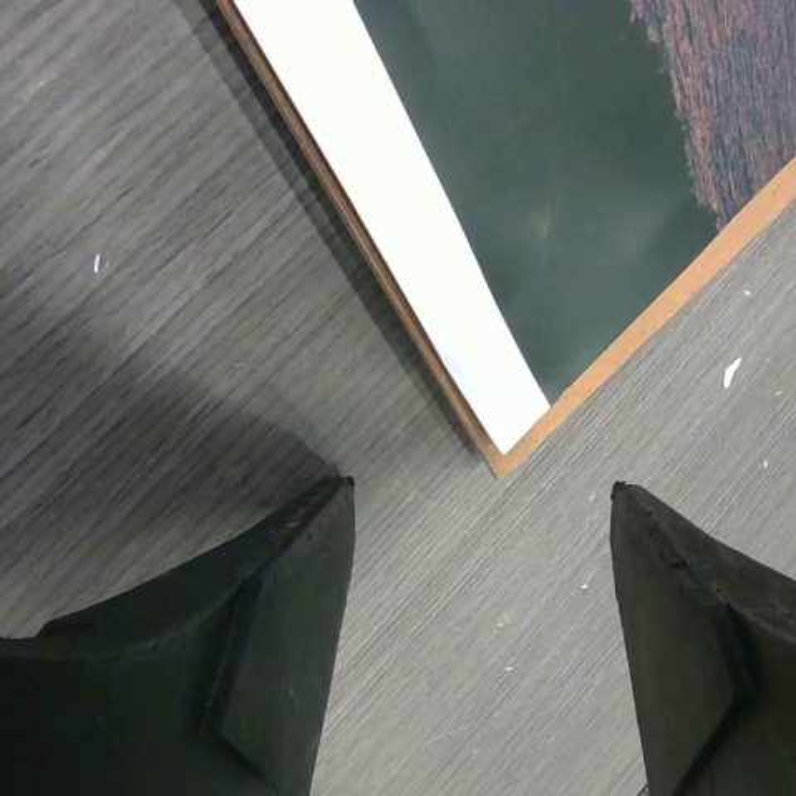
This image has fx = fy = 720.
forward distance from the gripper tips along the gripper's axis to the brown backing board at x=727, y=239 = 7.1 cm
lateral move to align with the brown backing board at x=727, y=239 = 6.5 cm to the right
